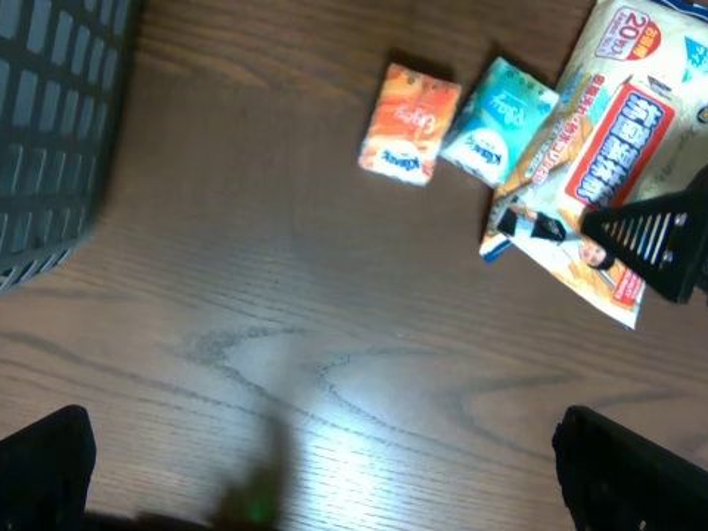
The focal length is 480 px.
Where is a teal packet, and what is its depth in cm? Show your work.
Pixel: (511, 105)
Edge pixels: (467, 171), (528, 77)
Size in pixels = √((528 − 467)² + (171 − 77)²) = 112 px
Actual size ≈ 7.5 cm
Distance = focal length × actual size / size in pixels = 480 × 7.5 / 112 = 32.1 cm
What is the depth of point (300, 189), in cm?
37.3
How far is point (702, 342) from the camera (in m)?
0.37
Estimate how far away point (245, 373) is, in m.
0.40
